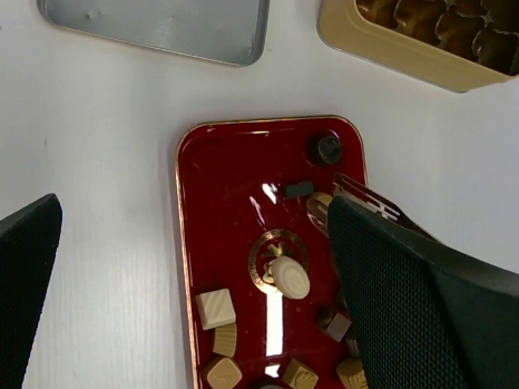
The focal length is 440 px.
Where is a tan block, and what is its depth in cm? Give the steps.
Position in the image: (297, 377)
Endpoints: (286, 368), (314, 386)
Size in pixels = sqrt((314 - 286)^2 + (386 - 368)^2) = 33 px
True size ≈ 2.6 cm
Distance = focal length * true size / size in pixels = 440 * 2.6 / 33 = 34.7 cm
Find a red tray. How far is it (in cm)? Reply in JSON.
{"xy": [236, 165], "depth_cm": 36.5}
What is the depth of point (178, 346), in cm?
34.4
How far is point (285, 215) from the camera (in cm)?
37.3
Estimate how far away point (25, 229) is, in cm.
11.9
